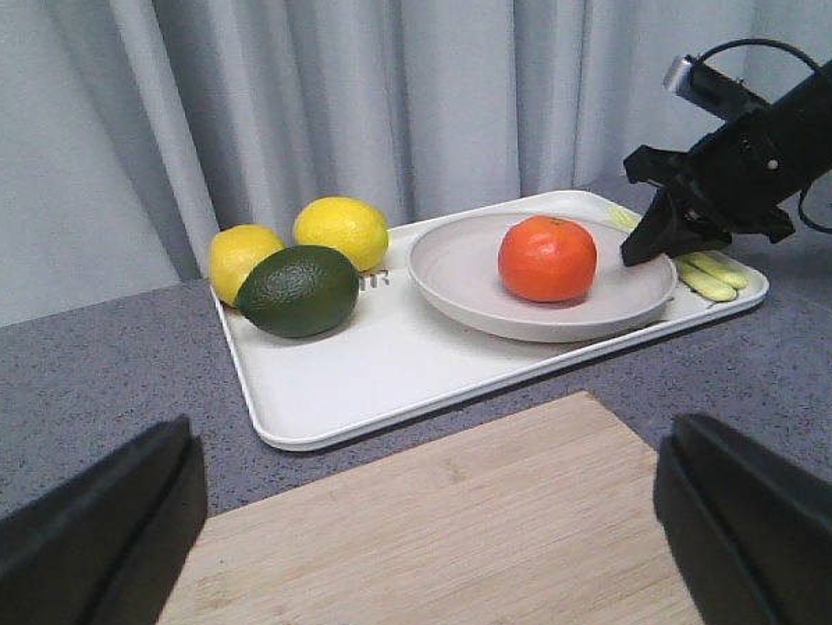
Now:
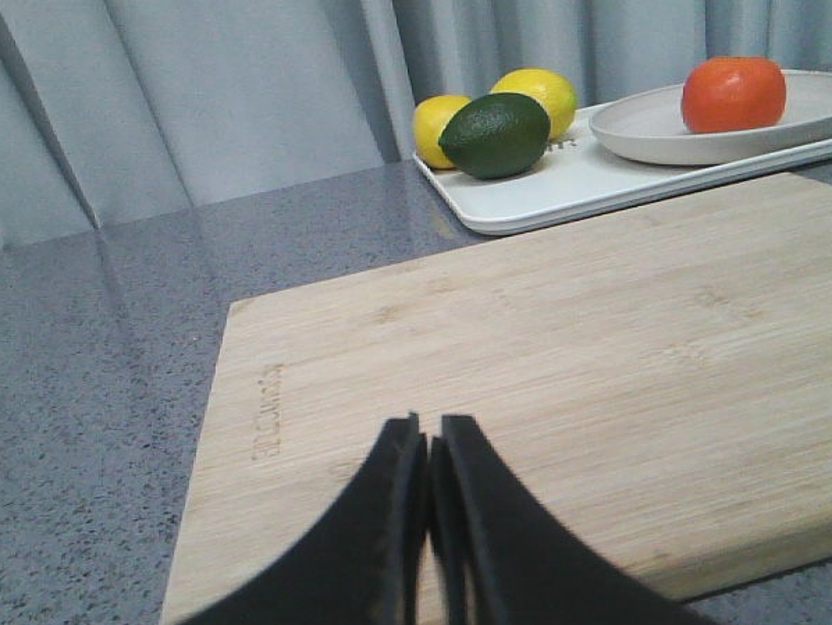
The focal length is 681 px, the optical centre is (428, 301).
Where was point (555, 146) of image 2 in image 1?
[368, 282]
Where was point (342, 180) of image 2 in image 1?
[127, 308]
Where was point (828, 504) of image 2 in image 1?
out of view
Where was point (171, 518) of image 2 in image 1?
out of view
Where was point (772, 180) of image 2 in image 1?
[574, 404]
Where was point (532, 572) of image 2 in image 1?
on the gripper
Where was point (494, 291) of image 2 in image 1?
[276, 610]
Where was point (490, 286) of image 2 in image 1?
[272, 598]
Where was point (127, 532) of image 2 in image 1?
out of view
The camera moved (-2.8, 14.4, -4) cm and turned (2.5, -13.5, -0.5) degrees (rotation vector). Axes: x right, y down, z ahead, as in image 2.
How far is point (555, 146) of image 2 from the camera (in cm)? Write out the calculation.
Match in image 1: (368, 282)
Lens distortion: small
Without the rotation = (368, 282) rotated by (-2.5, 13.5, 0.5) degrees = (529, 312)
Shift in y = 312 − 146 = 166 px
Pixels from centre = 312 − 301 = 11 px
Depth = (focal length × move down − pixels from centre × move ahead) ÷ shift = (681 × 14.4 − 11 × (-4)) ÷ 166 = (9806.4 − (-44)) ÷ 166 = 9850.4 ÷ 166 = 59.3 cm
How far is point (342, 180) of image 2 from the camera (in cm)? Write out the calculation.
Match in image 1: (127, 308)
Lens distortion: small
Without the rotation = (127, 308) rotated by (-2.5, 13.5, 0.5) degrees = (303, 335)
Shift in y = 335 − 180 = 155 px
Pixels from centre = 335 − 301 = 34 px
Depth = (focal length × move down − pixels from centre × move ahead) ÷ shift = (681 × 14.4 − 34 × (-4)) ÷ 155 = (9806.4 − (-136)) ÷ 155 = 9942.4 ÷ 155 = 64.1 cm
